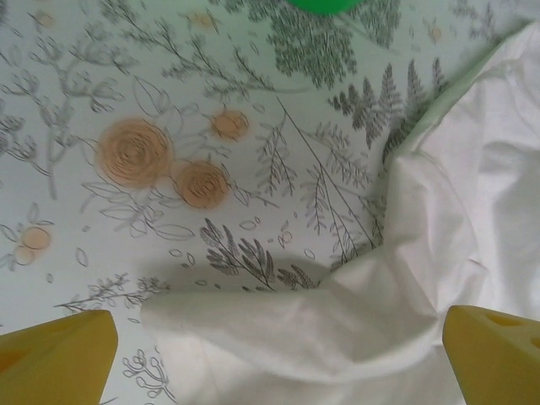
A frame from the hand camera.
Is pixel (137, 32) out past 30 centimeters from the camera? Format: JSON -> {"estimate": false}
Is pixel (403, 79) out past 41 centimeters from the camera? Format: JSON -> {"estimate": false}
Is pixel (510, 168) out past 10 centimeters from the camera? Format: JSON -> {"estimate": true}
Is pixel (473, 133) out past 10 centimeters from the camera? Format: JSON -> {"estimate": true}
